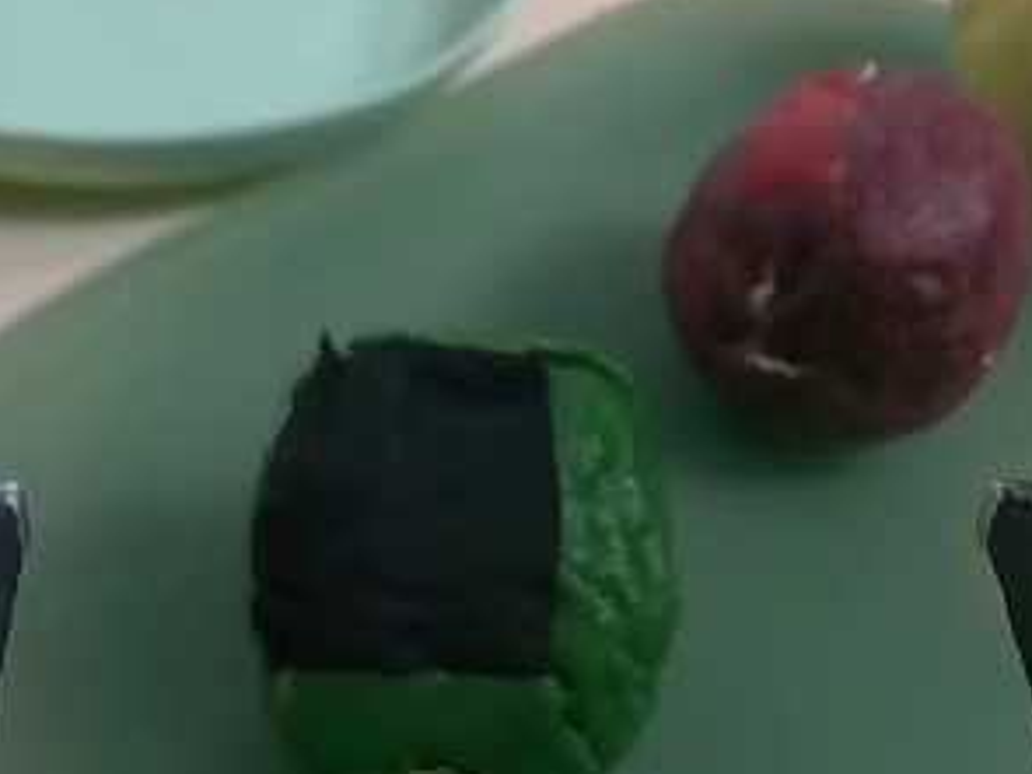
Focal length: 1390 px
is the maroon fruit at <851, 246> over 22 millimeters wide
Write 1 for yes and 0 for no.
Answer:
1
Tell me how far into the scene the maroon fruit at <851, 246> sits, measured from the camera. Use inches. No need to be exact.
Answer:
8 inches
